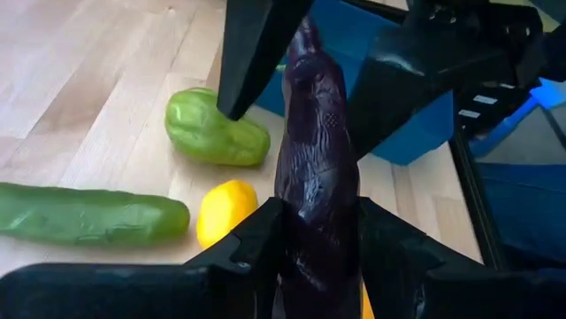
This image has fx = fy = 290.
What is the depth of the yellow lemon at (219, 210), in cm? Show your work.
Physical size ≈ 5.6 cm
Edge pixels: (196, 230), (250, 185)
Size in the image = sqrt((250 - 196)^2 + (230 - 185)^2) = 70 px
Distance from the camera = focal length * physical size / size in the image = 290 * 5.6 / 70 = 23.2 cm
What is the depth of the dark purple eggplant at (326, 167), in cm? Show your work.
Physical size ≈ 2.9 cm
Edge pixels: (276, 168), (357, 167)
Size in the image = sqrt((357 - 276)^2 + (168 - 167)^2) = 81 px
Distance from the camera = focal length * physical size / size in the image = 290 * 2.9 / 81 = 10.4 cm
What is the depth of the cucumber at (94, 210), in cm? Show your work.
Physical size ≈ 4.2 cm
Edge pixels: (91, 245), (96, 190)
Size in the image = sqrt((96 - 91)^2 + (245 - 190)^2) = 55 px
Distance from the camera = focal length * physical size / size in the image = 290 * 4.2 / 55 = 22.1 cm
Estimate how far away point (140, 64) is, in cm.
34.7
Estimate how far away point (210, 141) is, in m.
0.26
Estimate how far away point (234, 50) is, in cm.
8.7
